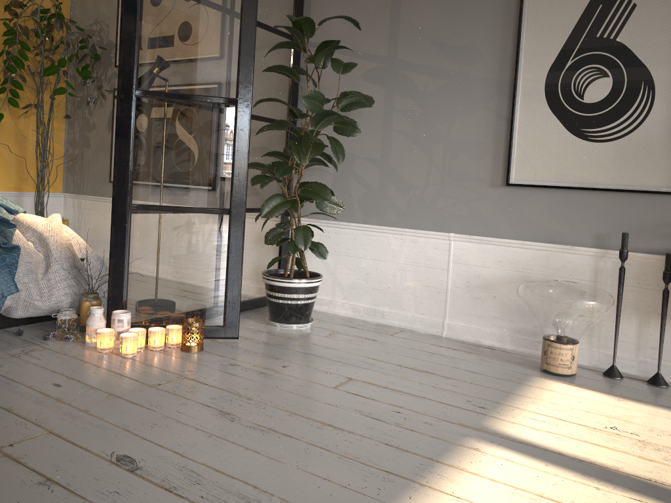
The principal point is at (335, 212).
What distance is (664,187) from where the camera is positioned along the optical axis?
9.00 feet

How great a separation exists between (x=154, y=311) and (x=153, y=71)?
118 centimetres

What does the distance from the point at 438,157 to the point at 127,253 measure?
1.79 metres

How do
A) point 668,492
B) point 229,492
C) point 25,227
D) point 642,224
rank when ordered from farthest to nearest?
1. point 25,227
2. point 642,224
3. point 668,492
4. point 229,492

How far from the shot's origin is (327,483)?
161cm

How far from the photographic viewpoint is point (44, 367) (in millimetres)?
2401

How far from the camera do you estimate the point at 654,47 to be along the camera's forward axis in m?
2.76

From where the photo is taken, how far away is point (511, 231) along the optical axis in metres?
3.16

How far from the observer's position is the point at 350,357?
2.81 meters

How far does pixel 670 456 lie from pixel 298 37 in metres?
2.53

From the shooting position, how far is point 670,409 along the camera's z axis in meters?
2.38

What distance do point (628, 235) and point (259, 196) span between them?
2.11 m

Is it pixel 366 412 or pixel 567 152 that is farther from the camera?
pixel 567 152

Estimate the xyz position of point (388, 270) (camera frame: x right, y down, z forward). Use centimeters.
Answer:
(32, 36, 357)

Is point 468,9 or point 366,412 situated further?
point 468,9

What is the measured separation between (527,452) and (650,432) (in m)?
0.57

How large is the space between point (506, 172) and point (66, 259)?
2401mm

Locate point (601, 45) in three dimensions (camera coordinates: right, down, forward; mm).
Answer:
(1327, -829, 2888)

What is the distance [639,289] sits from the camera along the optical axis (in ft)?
9.25

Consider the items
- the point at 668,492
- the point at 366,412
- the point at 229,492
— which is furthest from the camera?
the point at 366,412

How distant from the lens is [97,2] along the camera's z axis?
514cm

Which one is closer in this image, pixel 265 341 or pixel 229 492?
pixel 229 492

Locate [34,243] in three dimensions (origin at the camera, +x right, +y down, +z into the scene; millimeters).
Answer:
(-1591, 169, 3062)
